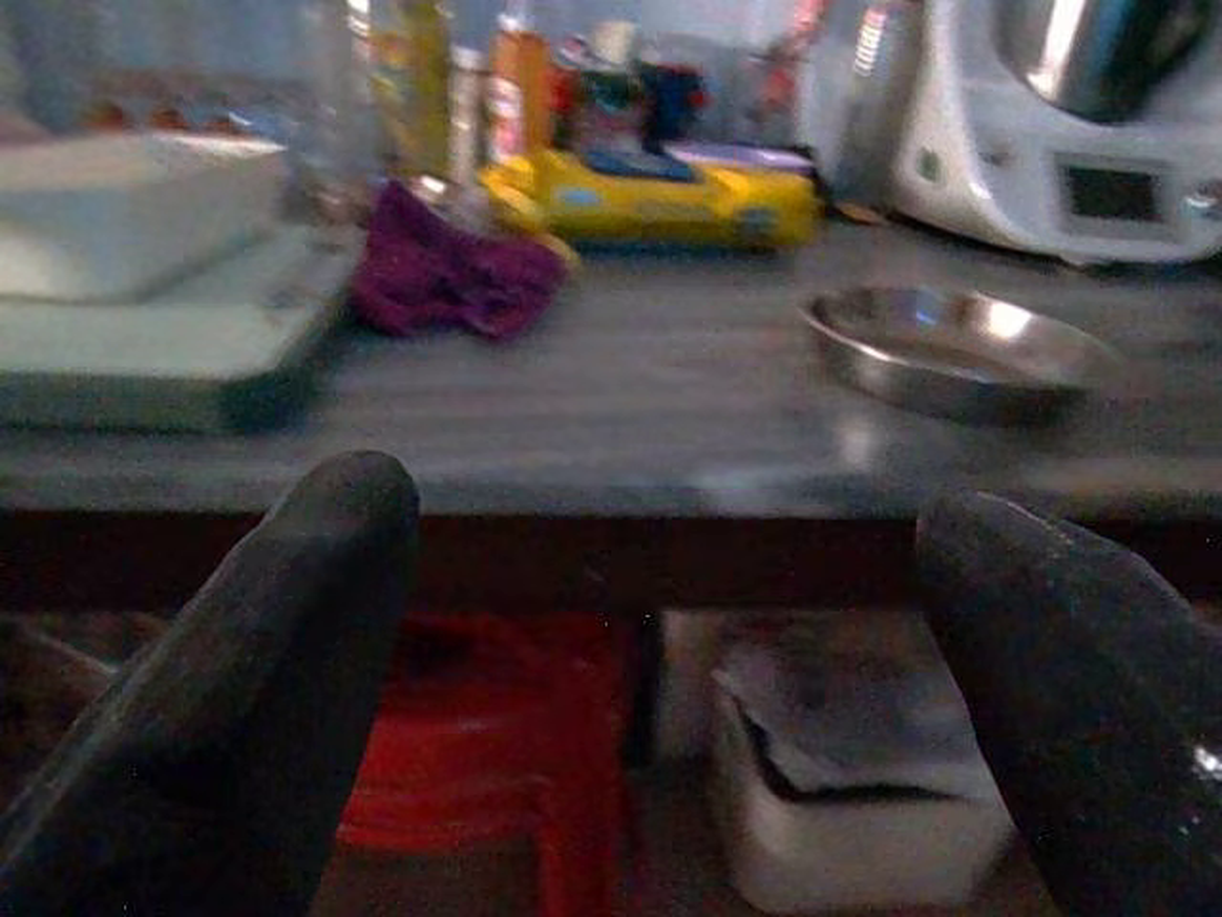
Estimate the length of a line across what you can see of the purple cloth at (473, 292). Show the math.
True size ≈ 10.7 cm
Edge pixels: (366, 247), (533, 318)
Apparent size = √((533 - 366)² + (318 - 247)²) = 181 px
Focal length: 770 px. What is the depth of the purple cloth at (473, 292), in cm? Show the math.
Depth = focal length × true size / apparent size = 770 × 10.7 / 181 = 45.5 cm
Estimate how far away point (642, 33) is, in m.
0.821
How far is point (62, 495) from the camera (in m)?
0.272
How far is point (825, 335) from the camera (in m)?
0.383
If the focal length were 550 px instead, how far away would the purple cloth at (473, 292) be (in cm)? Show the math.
Depth = focal length × true size / apparent size = 550 × 10.7 / 181 = 32.5 cm
